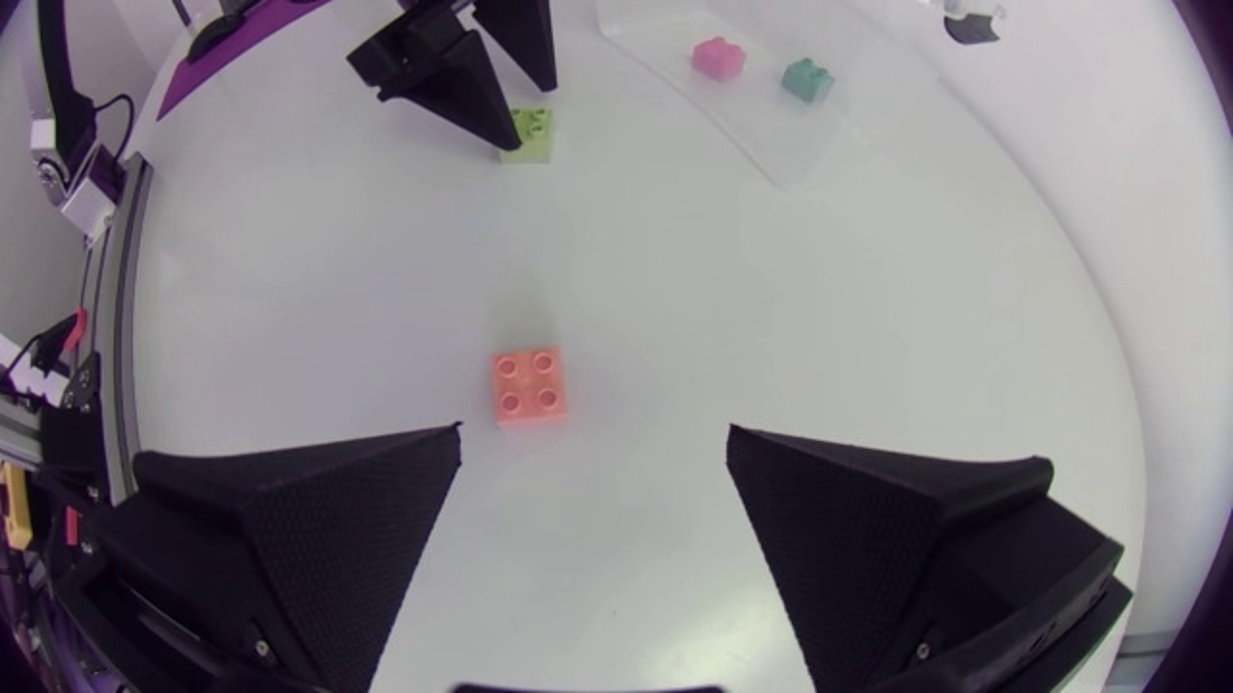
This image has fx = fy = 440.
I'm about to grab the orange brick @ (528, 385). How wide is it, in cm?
3.2 centimeters

